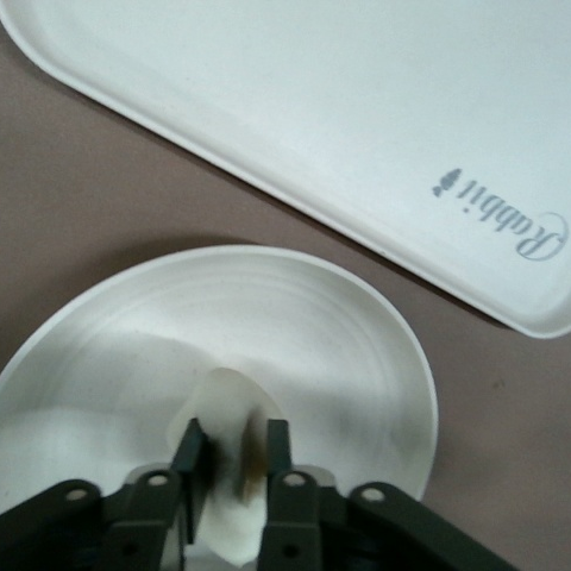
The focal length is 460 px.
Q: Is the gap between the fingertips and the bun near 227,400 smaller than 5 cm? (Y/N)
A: Y
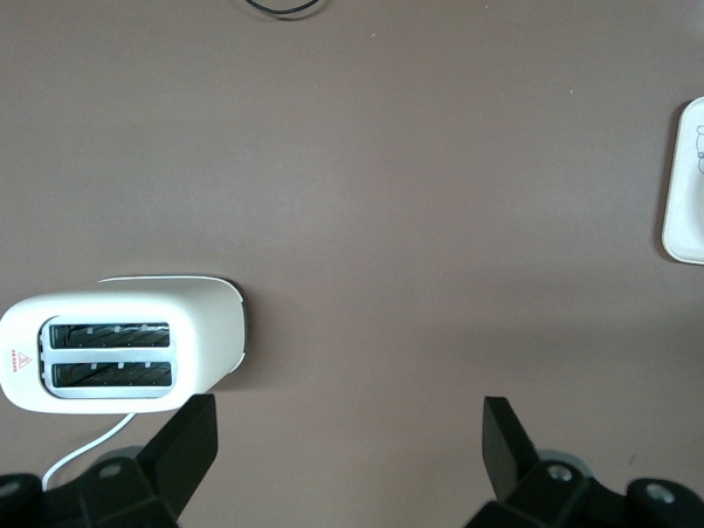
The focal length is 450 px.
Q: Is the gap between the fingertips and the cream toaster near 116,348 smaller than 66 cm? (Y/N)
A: Y
